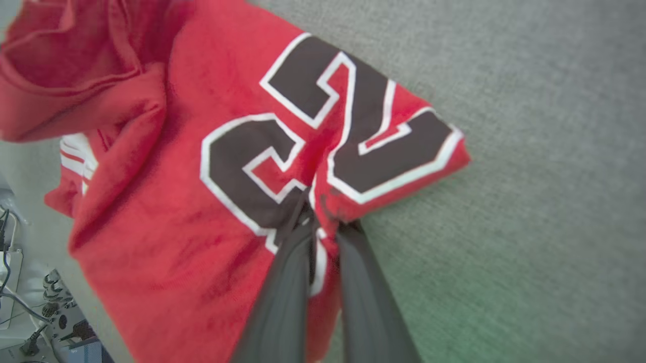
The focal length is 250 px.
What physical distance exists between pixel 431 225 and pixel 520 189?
0.111 ft

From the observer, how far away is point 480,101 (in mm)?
97

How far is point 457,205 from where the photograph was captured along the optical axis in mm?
93

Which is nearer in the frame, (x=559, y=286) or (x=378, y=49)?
(x=559, y=286)

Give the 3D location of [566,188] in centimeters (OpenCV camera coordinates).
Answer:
(8.7, 0.4, 8.4)

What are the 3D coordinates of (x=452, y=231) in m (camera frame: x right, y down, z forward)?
(0.049, 0.020, 0.092)

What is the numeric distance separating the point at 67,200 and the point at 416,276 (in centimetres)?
21.6

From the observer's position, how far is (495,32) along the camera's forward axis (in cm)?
10.0

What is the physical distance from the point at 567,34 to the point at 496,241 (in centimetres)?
8.8

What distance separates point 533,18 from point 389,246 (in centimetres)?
11.1

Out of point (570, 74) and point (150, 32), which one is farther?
point (150, 32)

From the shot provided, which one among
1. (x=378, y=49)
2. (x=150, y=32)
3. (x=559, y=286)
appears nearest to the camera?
(x=559, y=286)

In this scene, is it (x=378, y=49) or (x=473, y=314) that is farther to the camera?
(x=378, y=49)

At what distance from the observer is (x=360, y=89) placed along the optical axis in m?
0.091

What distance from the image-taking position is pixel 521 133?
0.297 ft

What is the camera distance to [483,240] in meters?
0.088

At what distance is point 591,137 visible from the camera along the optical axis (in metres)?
0.084

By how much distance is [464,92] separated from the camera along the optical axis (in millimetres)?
99

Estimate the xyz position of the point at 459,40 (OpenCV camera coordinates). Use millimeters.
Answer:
(59, -59, 104)

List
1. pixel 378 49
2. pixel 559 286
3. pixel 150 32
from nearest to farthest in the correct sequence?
1. pixel 559 286
2. pixel 378 49
3. pixel 150 32

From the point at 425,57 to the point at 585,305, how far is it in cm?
10.9

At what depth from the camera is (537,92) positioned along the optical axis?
0.301ft
